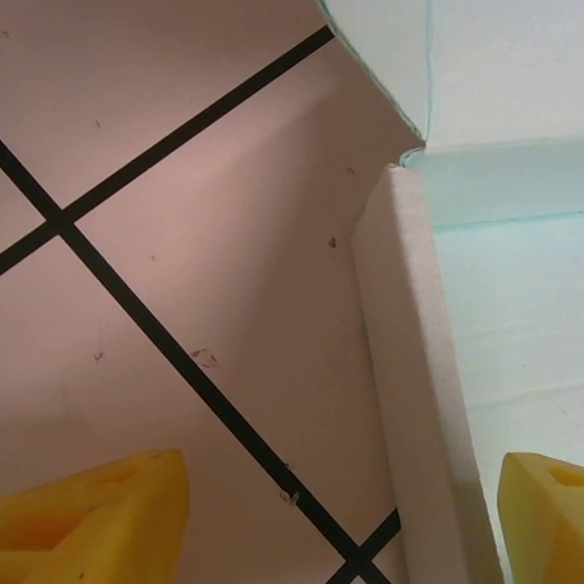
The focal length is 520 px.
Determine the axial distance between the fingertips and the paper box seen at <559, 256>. About 0.059 m along the axis.
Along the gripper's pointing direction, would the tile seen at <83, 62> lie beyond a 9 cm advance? No
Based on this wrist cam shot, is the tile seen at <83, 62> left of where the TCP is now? Yes
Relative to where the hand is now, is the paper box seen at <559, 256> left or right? It's right for the paper box seen at <559, 256>.
